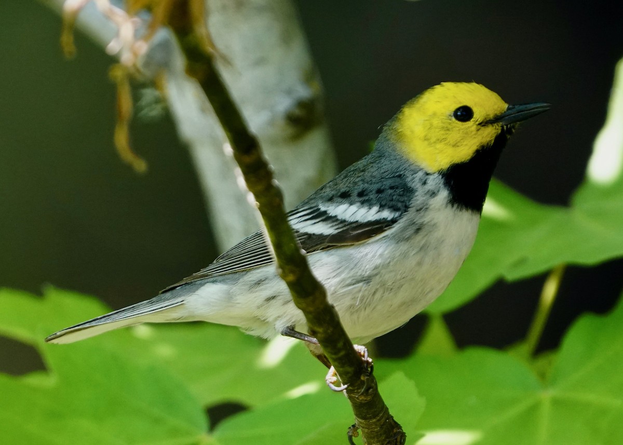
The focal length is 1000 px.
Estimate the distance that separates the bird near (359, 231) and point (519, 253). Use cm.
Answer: 4.3 cm
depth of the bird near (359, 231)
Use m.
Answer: 0.217 m
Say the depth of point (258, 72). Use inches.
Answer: 10.3 in
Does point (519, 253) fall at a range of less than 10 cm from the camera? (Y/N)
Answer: N
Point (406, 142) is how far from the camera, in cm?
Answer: 23.4 cm
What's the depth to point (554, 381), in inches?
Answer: 8.6 in
